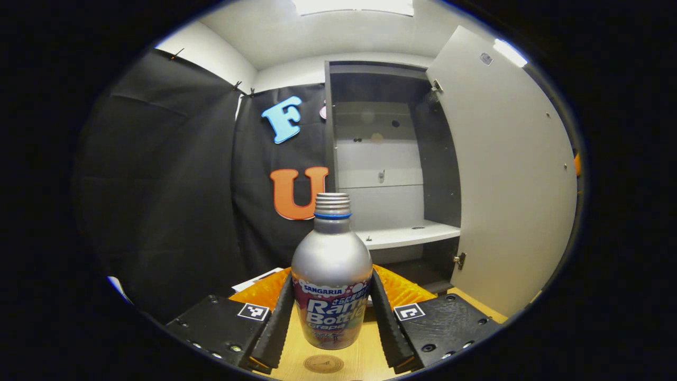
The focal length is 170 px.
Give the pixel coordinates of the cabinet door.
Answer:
(515, 174)

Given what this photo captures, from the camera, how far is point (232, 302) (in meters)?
0.07

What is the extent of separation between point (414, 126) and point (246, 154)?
92.0 centimetres

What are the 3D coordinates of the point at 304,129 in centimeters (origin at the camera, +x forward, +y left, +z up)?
(90.4, 17.5, 40.5)

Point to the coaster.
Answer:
(323, 363)

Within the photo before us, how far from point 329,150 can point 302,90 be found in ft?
3.00

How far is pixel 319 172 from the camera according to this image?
2.800ft

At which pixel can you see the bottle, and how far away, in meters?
(331,286), 0.089 meters

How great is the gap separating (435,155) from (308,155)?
0.62 meters

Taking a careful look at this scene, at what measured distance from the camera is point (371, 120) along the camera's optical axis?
670 mm

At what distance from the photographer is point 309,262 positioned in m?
0.10

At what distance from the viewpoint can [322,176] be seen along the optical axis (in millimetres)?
849

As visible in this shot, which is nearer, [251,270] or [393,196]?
[393,196]

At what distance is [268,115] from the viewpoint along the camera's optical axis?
0.93 m

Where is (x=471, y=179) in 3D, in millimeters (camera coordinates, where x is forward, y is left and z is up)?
(324, -342, 34)

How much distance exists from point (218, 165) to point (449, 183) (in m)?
1.06

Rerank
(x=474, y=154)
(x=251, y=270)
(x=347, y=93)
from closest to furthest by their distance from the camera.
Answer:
(x=474, y=154), (x=347, y=93), (x=251, y=270)

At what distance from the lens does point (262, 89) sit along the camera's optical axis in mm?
993

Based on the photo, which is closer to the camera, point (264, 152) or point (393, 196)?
point (393, 196)

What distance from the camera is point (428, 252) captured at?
1.810ft
